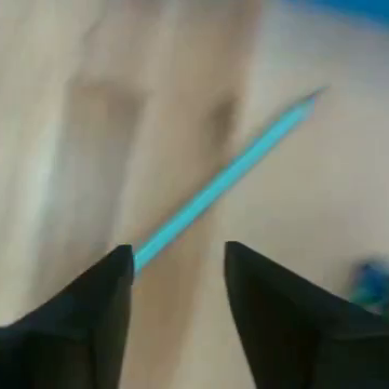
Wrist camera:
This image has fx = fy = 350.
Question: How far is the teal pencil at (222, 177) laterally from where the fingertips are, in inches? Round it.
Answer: Right: 1in

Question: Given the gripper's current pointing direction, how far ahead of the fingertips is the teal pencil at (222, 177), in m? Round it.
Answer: Approx. 0.06m

